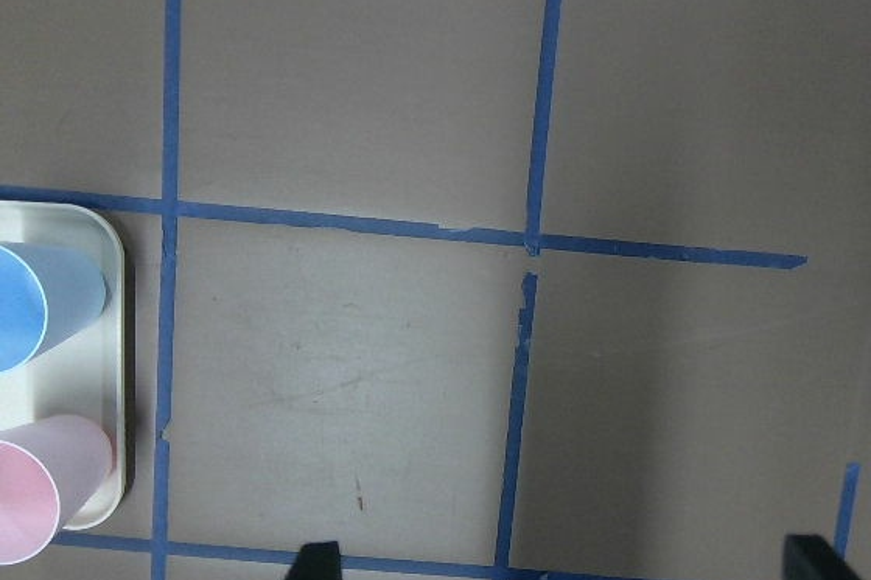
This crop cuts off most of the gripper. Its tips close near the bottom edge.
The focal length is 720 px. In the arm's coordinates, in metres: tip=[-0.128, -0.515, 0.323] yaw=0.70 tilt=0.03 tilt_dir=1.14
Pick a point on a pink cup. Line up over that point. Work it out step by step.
Pink cup: at (56, 459)
Going straight down, the gripper lands at: (511, 330)
Gap right in the picture ≈ -0.275 m
Gap up in the picture ≈ -0.063 m
Picture right, in the arm's axes = (cos(yaw), sin(yaw)) = (cos(0.70), sin(0.70)) = (0.765, 0.644)
Picture up, in the arm's axes = (-sin(yaw), cos(yaw)) = (-0.644, 0.765)
Move = gap right × picture right + gap up × picture up = -0.275 × (0.765, 0.644) + (-0.063) × (-0.644, 0.765) = (-0.170, -0.225) m
Target = tip + move = (-0.128, -0.515) + (-0.170, -0.225) = (-0.298, -0.740) m
Length of the move = √((-0.170)² + (-0.225)²) = 0.282 m
Already lined up (within 0.02 m)? 0.282 ≥ 0.02, so no
